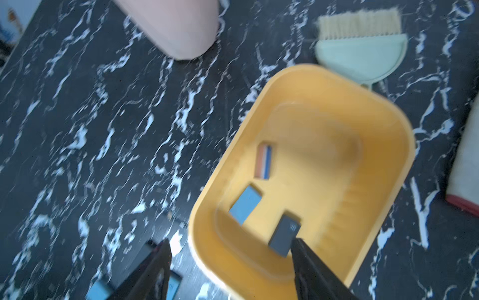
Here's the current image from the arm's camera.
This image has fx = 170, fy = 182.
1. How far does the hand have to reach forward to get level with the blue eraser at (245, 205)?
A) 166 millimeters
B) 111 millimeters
B
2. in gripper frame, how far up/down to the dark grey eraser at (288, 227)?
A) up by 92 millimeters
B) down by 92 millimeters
B
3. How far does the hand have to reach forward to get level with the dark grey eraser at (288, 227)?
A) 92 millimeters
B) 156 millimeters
A
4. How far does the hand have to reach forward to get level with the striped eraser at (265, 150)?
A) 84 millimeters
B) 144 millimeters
B
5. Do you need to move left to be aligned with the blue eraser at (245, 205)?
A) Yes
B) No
B
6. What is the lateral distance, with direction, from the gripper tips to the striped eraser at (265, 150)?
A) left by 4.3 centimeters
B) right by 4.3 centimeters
B
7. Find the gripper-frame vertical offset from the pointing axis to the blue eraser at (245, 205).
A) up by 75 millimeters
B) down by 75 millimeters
B
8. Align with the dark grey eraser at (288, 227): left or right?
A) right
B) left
A
